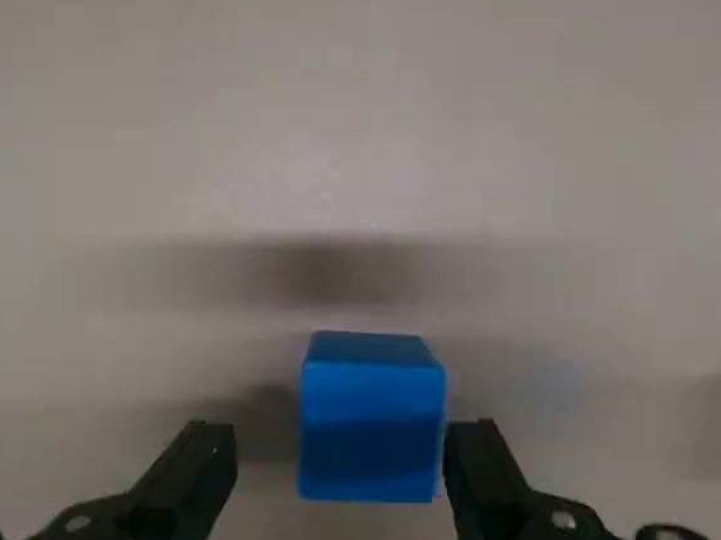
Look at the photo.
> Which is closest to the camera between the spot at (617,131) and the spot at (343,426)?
the spot at (343,426)
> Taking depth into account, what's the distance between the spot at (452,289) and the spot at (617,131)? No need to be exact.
98 mm
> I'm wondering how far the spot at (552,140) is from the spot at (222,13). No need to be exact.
145 mm
